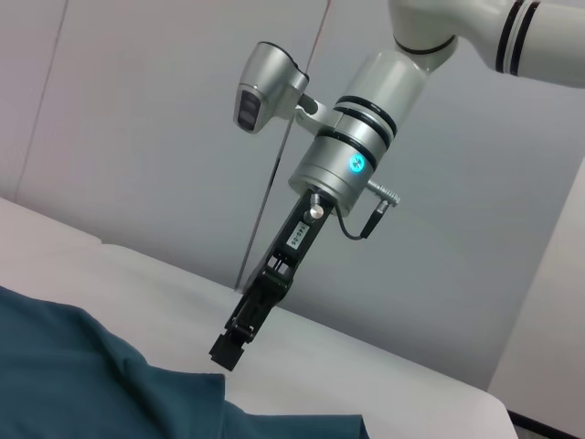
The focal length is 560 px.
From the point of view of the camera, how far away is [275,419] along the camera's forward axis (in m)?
0.452

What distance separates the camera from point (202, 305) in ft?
2.301

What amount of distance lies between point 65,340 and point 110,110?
48.0 cm

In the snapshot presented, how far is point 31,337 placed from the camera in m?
0.471

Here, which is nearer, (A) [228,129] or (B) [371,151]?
(B) [371,151]

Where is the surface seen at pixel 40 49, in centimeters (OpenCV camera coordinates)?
(-38.1, -27.0, 87.3)

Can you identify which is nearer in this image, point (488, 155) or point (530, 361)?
point (488, 155)

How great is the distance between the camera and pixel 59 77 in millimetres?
871

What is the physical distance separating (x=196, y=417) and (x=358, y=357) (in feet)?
1.075

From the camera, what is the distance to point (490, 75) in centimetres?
74.7

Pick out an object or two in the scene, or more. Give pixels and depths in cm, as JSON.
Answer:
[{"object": "grey wall panel", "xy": [138, 137], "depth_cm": 85.6}, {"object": "cloth", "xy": [74, 375], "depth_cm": 43.3}]

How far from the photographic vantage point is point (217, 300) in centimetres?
73.6

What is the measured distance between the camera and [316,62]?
796mm

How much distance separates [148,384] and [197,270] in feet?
1.393

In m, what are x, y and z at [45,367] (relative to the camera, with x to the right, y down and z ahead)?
(-0.185, 0.110, 0.431)

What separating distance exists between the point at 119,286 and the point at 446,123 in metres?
0.478

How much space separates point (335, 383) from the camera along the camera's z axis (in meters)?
0.596
